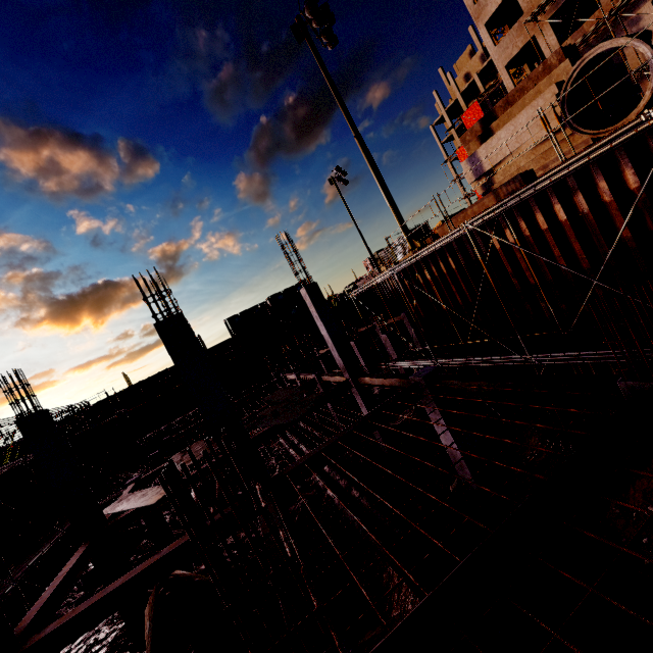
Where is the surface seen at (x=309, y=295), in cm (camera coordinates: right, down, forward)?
(-67, -125, 1308)

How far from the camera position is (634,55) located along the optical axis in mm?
21969

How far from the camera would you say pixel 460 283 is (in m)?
12.1

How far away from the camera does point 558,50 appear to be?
10086 mm

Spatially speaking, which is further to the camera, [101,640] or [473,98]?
[473,98]

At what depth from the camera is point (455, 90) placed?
57.6 metres

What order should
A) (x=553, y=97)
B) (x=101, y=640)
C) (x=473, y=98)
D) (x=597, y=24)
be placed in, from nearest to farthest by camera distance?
(x=553, y=97) → (x=101, y=640) → (x=597, y=24) → (x=473, y=98)

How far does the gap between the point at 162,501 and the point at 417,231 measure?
2509cm

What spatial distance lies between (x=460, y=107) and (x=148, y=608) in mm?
79117

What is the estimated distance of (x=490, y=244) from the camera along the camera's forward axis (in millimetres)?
10039

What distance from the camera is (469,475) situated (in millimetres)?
8594

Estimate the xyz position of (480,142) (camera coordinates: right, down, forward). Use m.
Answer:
(6.05, -7.25, 12.86)

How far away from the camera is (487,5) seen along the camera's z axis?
27.7 metres

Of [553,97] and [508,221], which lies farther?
[553,97]

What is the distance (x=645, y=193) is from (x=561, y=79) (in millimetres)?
6186

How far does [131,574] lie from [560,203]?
485 inches

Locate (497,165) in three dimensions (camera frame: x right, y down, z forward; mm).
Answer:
(6478, -6091, 12375)

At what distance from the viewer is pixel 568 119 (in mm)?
7566

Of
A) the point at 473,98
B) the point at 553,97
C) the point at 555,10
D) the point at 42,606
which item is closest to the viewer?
the point at 42,606

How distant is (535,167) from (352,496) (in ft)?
40.6

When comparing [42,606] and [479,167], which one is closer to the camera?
[42,606]

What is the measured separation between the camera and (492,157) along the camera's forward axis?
12.2m

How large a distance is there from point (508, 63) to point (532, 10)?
4175mm
